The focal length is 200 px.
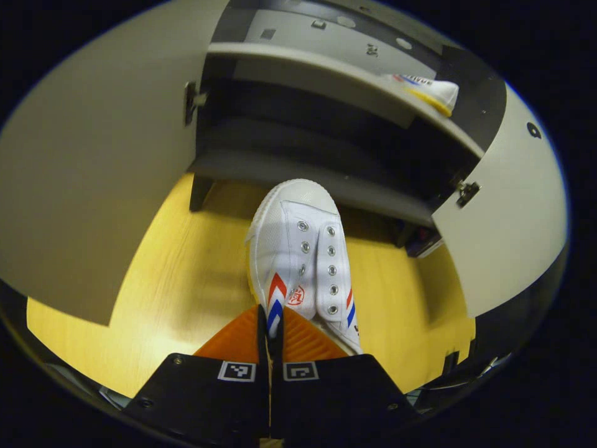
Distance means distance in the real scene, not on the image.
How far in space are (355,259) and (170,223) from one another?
0.937 ft

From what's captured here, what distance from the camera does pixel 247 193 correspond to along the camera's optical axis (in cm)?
32.0

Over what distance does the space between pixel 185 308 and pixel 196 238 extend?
0.349 feet

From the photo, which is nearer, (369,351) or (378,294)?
(369,351)

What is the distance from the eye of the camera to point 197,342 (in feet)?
0.524

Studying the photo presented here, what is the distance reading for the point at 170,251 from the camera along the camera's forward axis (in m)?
0.214

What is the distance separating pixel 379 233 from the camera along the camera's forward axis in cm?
36.4

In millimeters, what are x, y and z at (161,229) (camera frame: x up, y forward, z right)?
(-9, 226, -186)

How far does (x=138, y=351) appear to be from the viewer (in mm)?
121

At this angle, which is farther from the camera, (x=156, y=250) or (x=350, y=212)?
(x=350, y=212)

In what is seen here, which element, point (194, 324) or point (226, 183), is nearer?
point (194, 324)

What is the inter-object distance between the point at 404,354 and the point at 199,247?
0.362m

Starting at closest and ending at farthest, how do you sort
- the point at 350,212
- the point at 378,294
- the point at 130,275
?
the point at 130,275 → the point at 378,294 → the point at 350,212

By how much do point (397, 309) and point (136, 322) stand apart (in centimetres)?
36.5

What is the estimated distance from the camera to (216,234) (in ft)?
0.832

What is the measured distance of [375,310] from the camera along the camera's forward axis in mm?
254

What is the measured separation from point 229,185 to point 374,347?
1.215 ft

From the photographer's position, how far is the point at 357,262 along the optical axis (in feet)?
0.986

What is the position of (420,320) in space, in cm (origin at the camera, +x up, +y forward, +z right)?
(-18.8, 26.3, 22.4)

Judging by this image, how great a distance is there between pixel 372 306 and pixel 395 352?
10.1cm

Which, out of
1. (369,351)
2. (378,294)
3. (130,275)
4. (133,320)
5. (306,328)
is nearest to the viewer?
(306,328)

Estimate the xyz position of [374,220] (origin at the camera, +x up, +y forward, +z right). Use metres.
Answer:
(0.008, 0.386, 0.155)

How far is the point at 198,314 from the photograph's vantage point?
180 millimetres
